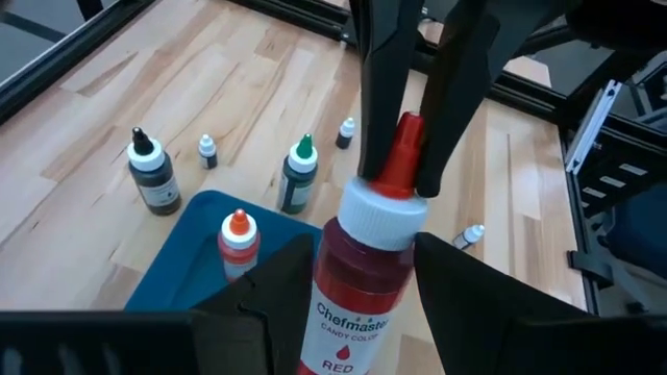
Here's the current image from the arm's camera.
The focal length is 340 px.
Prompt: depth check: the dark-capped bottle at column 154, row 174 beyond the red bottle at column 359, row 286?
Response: yes

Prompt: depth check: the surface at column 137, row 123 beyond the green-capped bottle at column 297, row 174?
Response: yes

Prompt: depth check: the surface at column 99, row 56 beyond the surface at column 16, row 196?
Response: yes

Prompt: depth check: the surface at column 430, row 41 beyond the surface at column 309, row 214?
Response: yes

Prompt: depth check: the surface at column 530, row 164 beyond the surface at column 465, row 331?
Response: yes

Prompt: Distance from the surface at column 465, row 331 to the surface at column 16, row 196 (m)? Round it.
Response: Just about 0.44 m.

